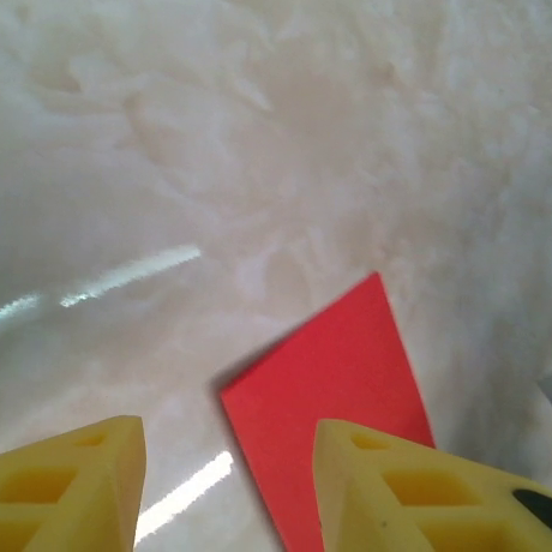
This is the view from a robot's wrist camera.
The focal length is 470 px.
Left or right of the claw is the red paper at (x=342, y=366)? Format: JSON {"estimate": "right"}
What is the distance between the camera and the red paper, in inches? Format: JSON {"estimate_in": 7}
